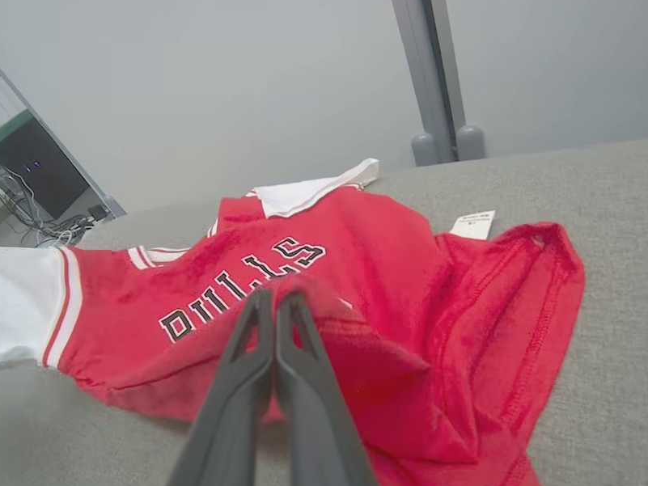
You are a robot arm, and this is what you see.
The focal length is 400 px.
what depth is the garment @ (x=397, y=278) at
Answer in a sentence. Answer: In camera coordinates, the garment @ (x=397, y=278) has a depth of 10.3 in.
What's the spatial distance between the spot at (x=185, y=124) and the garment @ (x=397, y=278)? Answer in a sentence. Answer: The spot at (x=185, y=124) and the garment @ (x=397, y=278) are 29.9 in apart.
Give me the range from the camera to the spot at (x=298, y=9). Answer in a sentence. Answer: The depth of the spot at (x=298, y=9) is 24.9 in.
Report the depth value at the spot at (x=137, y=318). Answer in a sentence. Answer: Looking through the camera, the spot at (x=137, y=318) is about 12.6 in away.
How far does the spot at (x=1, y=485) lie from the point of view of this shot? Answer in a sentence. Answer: The camera is separated from the spot at (x=1, y=485) by 11.3 in.
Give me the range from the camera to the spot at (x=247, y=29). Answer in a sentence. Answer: The picture puts the spot at (x=247, y=29) at a depth of 26.7 in.
